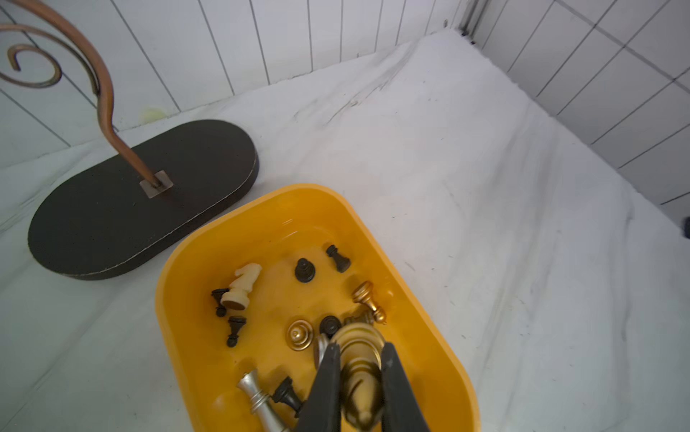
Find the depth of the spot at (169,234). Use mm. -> roughly 236mm
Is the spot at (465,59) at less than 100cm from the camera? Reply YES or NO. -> YES
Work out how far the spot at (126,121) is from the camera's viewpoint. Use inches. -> roughly 12.3in
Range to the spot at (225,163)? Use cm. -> roughly 27.2cm
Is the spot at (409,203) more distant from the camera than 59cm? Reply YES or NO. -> NO
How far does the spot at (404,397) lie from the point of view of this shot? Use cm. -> roughly 6.8cm
